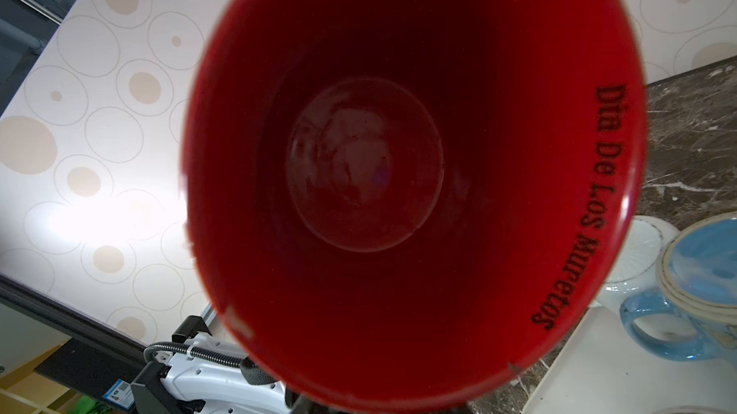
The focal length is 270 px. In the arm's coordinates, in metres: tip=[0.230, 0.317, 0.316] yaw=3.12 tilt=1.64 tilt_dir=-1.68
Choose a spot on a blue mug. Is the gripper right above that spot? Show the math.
Blue mug: at (697, 291)
Going straight down, the gripper lands: below the picture
Gap right in the picture ≈ 0.124 m
Gap up in the picture ≈ 0.091 m
Picture right, in the arm's axes = (cos(yaw), sin(yaw)) = (cos(3.12), sin(3.12)) = (-1.000, 0.022)
Picture up, in the arm's axes = (-sin(yaw), cos(yaw)) = (-0.022, -1.000)
Move = gap right × picture right + gap up × picture up = 0.124 × (-1.000, 0.022) + 0.091 × (-0.022, -1.000) = (-0.126, -0.088) m
New position = tip + move = (0.230, 0.317) + (-0.126, -0.088) = (0.104, 0.229) m
Distance to move = √((-0.126)² + (-0.088)²) = 0.154 m
Lined up (within 0.02 m)? 0.154 ≥ 0.02, so no
